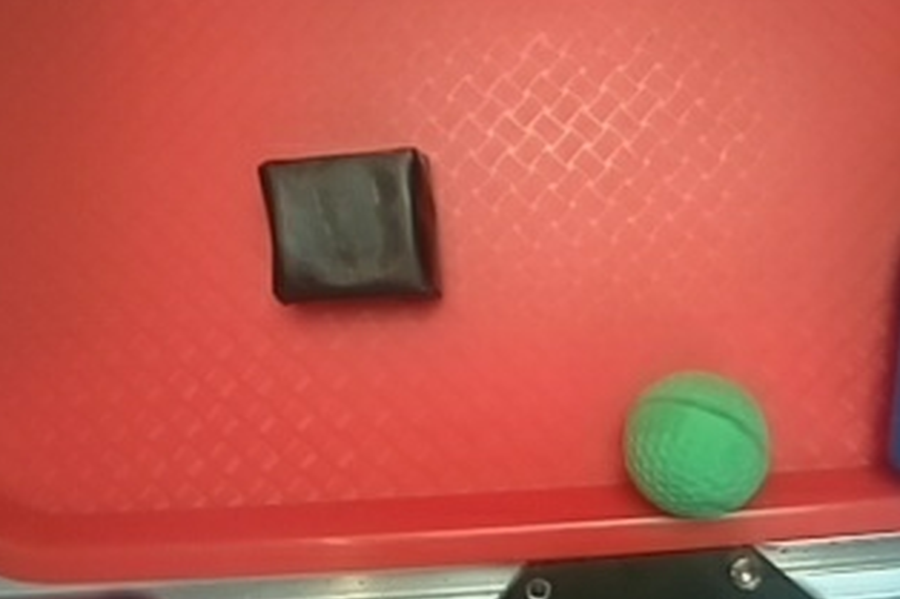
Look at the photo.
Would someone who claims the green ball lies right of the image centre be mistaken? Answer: no
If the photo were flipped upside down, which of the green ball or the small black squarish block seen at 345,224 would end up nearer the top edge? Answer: the green ball
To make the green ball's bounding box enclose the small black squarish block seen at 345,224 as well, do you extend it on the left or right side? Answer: left
